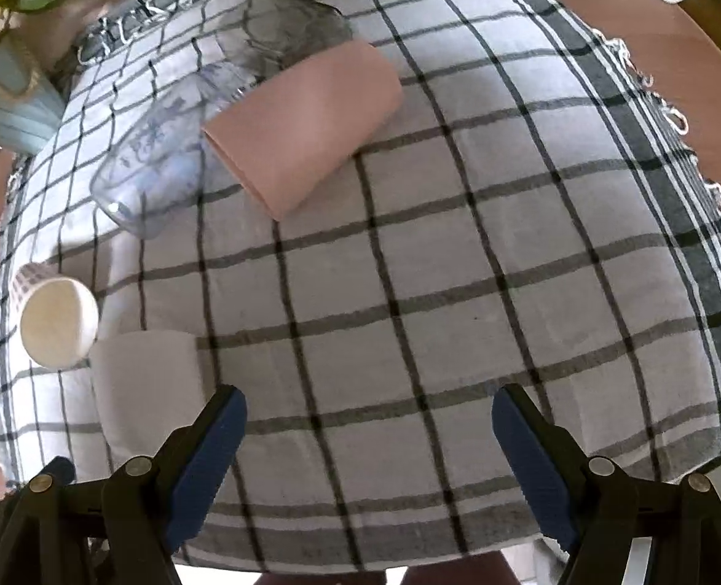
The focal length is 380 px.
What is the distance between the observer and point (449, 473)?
0.176 m

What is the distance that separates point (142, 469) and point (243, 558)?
0.562 feet

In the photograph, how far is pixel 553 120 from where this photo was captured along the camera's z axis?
0.683 ft

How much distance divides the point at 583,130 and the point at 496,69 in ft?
0.254

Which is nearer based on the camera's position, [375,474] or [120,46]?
[375,474]

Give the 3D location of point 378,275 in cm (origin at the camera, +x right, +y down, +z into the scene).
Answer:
(1.0, -0.9, 20.9)

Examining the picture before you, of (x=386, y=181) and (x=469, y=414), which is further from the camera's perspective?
(x=386, y=181)

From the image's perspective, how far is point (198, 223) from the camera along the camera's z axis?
0.246 m

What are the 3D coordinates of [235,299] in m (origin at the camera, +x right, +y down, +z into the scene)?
(-0.077, 0.005, 0.225)

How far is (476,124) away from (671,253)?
15.0cm

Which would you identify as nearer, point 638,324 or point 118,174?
point 638,324

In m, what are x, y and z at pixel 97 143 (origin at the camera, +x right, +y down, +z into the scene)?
(-0.281, -0.157, 0.309)

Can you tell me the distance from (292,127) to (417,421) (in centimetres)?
16.3

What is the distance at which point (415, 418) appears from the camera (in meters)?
0.187

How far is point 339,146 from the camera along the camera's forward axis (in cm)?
19.4

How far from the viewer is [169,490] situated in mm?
66

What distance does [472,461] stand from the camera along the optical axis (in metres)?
0.175

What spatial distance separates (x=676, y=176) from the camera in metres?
0.179

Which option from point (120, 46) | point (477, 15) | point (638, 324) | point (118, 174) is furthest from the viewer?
point (120, 46)

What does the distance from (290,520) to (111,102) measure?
0.447 meters

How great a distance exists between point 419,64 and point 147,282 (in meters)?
0.255

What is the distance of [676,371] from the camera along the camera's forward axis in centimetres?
15.8

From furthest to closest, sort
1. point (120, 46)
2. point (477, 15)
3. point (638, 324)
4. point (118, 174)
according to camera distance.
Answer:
point (120, 46) → point (477, 15) → point (118, 174) → point (638, 324)
